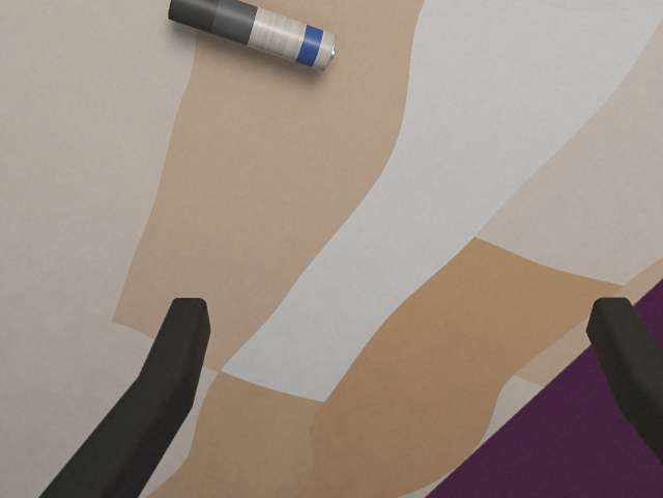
| the battery @ [257, 29] camera distance | 17.6 cm. |
| nearer of pixel [555, 148] and pixel [217, 352] | Pixel [555, 148]. |
| measured depth of pixel [402, 171] | 21.5 cm. |
| camera-nearest of pixel [595, 73] and pixel [311, 219] | Pixel [595, 73]. |
| closer to viewer pixel [449, 363] vs pixel [442, 94] | Pixel [442, 94]. |
| the battery @ [257, 29] distance from pixel [311, 219] | 7.0 cm. |
| distance between pixel [449, 363] and pixel [402, 171] | 9.4 cm. |
